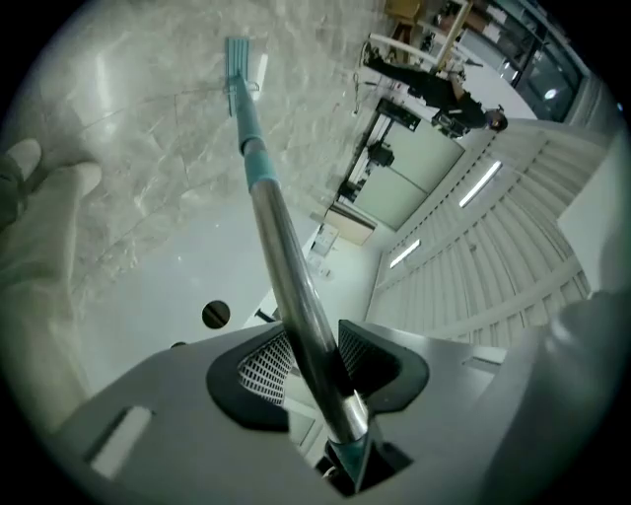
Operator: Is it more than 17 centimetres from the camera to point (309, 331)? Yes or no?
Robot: no
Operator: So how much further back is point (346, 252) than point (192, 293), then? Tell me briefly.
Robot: The depth of point (346, 252) exceeds that of point (192, 293) by 481.6 centimetres.
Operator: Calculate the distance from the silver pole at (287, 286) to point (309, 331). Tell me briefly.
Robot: The segment joining the silver pole at (287, 286) and point (309, 331) has a length of 3.2 centimetres.
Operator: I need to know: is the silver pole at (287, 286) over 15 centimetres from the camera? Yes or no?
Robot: no
